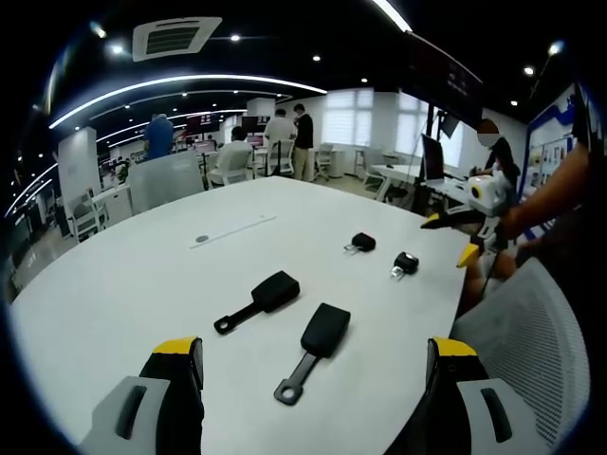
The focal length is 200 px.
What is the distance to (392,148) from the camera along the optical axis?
11.809 feet

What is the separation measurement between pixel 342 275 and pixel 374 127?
433.7cm

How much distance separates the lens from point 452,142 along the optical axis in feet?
8.80

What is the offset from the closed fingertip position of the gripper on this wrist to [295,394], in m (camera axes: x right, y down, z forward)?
(-0.023, 0.121, 0.071)

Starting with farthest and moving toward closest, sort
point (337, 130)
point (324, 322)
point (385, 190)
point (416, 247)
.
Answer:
point (337, 130) → point (385, 190) → point (416, 247) → point (324, 322)

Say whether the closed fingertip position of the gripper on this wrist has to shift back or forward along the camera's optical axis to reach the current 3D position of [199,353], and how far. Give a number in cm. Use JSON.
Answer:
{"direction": "back", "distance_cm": 2.9}

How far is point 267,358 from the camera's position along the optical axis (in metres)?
0.23

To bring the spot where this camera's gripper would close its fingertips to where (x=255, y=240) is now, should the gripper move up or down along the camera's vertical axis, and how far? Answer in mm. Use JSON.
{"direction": "up", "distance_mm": 64}

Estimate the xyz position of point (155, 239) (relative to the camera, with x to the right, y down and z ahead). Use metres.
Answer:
(-0.500, -0.009, 0.495)

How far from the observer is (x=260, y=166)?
9.057 ft

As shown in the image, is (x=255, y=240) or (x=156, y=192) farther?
(x=156, y=192)

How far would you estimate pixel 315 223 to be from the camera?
0.60 m

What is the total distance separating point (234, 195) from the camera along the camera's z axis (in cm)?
85.6

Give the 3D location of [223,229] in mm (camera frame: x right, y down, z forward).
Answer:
(-263, -37, 553)

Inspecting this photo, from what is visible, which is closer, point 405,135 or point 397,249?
point 397,249

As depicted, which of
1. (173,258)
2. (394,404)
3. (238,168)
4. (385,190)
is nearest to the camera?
(394,404)

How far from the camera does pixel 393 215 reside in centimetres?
68.8

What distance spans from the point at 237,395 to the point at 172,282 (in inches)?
11.13

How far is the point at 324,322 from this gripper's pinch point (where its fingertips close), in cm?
15.1

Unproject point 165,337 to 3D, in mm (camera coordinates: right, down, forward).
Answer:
(-233, 152, 228)

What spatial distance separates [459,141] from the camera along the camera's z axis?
8.471 ft

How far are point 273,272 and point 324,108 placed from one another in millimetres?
5225

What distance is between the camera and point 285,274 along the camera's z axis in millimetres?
340

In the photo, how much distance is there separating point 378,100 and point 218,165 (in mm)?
3524

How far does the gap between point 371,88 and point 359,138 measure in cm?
127.9

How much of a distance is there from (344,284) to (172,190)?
1061mm

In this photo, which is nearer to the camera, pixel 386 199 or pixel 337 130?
pixel 386 199
